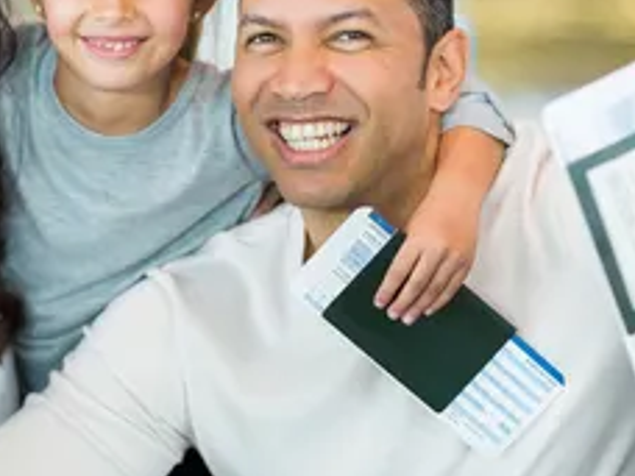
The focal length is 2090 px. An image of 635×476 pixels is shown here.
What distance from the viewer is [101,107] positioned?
113 inches

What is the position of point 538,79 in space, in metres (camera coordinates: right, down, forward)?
(1.95, -1.40, 18.47)

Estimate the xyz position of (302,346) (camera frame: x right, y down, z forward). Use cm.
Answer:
(-2, 12, 239)

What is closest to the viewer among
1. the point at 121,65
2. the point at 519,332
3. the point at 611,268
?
the point at 611,268

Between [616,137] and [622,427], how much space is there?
0.56m

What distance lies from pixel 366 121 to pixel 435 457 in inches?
15.2

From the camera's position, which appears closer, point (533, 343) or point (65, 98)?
point (533, 343)

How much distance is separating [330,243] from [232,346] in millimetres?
307

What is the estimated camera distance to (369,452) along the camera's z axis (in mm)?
2322

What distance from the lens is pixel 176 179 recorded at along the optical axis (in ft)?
9.26

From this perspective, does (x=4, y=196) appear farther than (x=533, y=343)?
Yes

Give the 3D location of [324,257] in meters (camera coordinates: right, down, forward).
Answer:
(0.01, 0.02, 2.15)

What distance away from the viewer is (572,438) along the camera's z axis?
225 centimetres

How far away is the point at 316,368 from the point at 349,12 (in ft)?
1.33

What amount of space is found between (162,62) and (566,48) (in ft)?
52.0

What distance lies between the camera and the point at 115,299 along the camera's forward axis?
265 centimetres

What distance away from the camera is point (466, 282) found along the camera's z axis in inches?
92.8

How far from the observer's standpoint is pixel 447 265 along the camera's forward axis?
7.00ft

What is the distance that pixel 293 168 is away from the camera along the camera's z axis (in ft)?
7.71

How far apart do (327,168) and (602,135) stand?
586mm

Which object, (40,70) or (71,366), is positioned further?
(40,70)

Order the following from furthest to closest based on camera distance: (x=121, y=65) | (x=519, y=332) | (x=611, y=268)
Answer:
(x=121, y=65) > (x=519, y=332) > (x=611, y=268)

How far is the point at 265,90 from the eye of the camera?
7.70 feet
